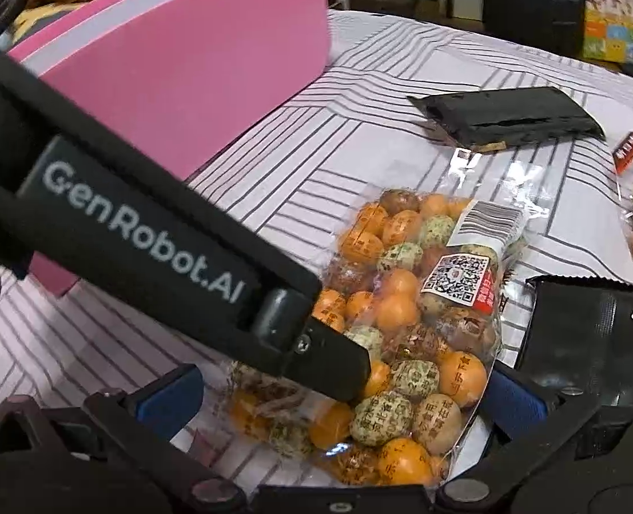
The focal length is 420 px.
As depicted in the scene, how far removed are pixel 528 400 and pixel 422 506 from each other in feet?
0.187

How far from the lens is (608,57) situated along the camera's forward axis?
1.159 metres

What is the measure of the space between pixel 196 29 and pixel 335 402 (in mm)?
215

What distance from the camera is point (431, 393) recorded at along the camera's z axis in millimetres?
117

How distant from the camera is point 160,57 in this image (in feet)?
0.688

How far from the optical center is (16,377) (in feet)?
0.605

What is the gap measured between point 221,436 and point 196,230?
11.8 cm

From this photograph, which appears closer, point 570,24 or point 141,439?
point 141,439

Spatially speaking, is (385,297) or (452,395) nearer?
(452,395)

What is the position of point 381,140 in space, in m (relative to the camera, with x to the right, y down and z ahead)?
(0.040, -0.073, 0.259)

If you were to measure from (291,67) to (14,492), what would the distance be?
0.312 meters

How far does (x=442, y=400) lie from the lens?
11.4 centimetres

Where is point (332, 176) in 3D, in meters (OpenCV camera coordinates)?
(0.009, -0.046, 0.244)

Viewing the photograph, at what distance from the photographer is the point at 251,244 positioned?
6.6 cm

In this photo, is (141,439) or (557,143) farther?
(557,143)

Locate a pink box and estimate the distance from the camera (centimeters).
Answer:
[208, 63], 24.0 centimeters

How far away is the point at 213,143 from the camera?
0.271 meters

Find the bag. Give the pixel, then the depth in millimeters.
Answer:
(419, 322), 136 millimeters

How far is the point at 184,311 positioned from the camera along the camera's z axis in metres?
0.062
